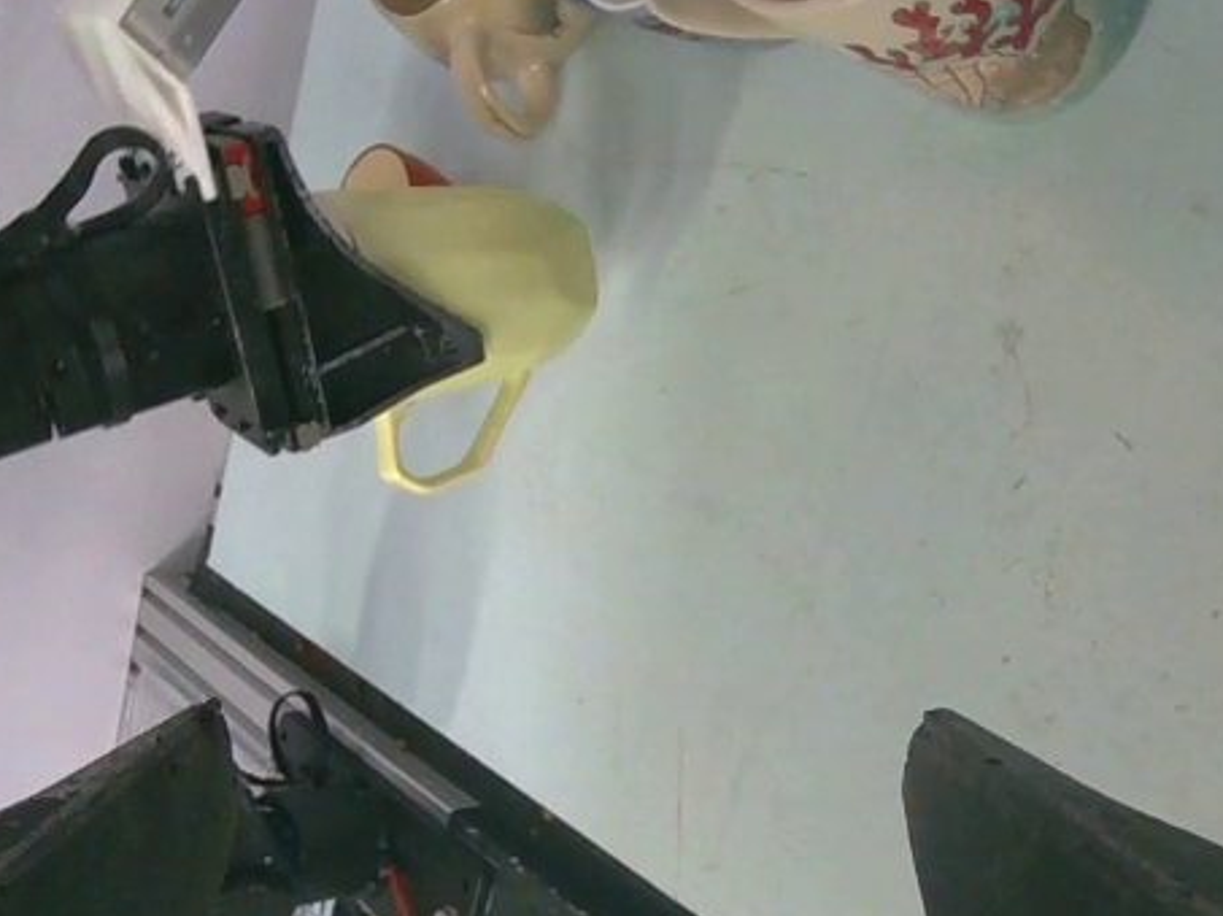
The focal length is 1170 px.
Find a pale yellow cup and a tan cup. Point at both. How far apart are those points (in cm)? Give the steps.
Pale yellow cup: at (487, 247), depth ≈ 45.0 cm
Tan cup: at (954, 17), depth ≈ 32.2 cm
Difference in the image plane ≈ 14.2 cm
Depth difference = 45.0 − 32.2 = 12.8 cm
Total distance = √(difference in the image plane² + depth difference²) = √(14.2² + 12.8²) = 19.1 cm
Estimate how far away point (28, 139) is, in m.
0.698
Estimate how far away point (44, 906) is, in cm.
9.4
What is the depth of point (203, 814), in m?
0.135
